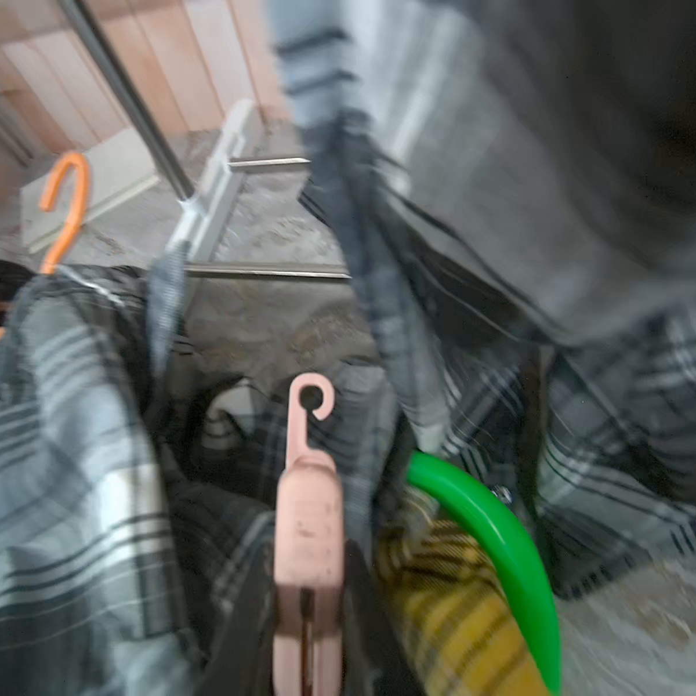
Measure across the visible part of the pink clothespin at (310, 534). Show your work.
True size ≈ 1.3 cm
Edge pixels: (275, 534), (344, 534)
Apparent size = 344 − 275 = 69 px
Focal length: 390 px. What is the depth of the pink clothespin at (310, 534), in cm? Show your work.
Distance from the camera = focal length × true size ÷ apparent size = 390 × 1.3 ÷ 69 = 7.3 cm
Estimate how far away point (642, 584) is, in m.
0.23
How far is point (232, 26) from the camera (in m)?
0.51
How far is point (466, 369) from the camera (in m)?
0.16
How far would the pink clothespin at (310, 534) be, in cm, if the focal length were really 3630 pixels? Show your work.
Distance from the camera = focal length × true size ÷ apparent size = 3630 × 1.3 ÷ 69 = 68.4 cm
